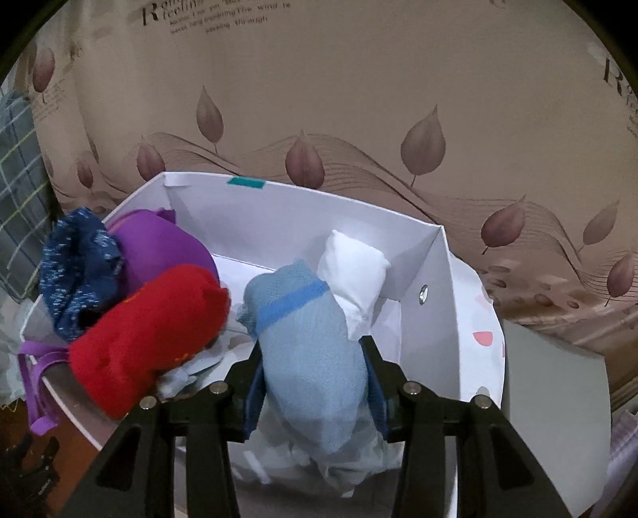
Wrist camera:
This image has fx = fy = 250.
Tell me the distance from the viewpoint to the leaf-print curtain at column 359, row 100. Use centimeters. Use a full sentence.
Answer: The leaf-print curtain at column 359, row 100 appears at a camera distance of 21.5cm.
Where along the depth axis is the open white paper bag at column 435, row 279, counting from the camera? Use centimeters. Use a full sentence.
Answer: The depth of the open white paper bag at column 435, row 279 is 18.2cm.
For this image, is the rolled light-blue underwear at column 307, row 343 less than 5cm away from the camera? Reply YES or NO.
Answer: NO
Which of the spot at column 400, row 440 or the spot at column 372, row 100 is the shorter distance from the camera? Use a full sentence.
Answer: Comparing the spot at column 400, row 440 with the spot at column 372, row 100, the nearer to the camera is the spot at column 400, row 440.
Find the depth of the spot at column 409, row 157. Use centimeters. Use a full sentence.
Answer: The z-distance from the camera to the spot at column 409, row 157 is 25.3cm.
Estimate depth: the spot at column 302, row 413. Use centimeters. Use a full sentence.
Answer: Seen from the camera, the spot at column 302, row 413 lies at a depth of 8.4cm.
